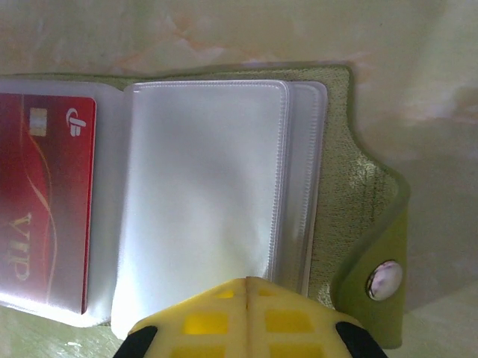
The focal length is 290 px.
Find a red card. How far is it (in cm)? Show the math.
Location: (47, 130)
Endpoints: (39, 301), (48, 95)
Size in pixels = sqrt((48 - 39)^2 + (301 - 95)^2) = 206 px
Actual size ≈ 8.3 cm
Distance from the camera = focal length * actual size / size in pixels = 290 * 8.3 / 206 = 11.7 cm
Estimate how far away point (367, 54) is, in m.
0.085
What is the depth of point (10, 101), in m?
0.113
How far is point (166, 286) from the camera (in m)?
0.104
